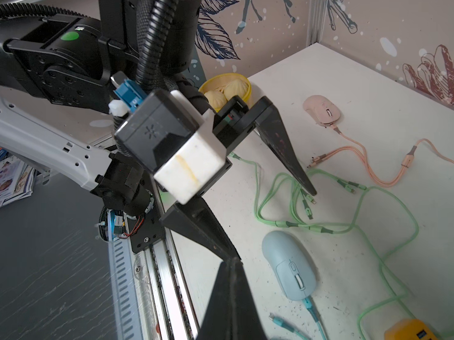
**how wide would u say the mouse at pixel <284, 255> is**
62 mm

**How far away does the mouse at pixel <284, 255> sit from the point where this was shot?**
362 mm

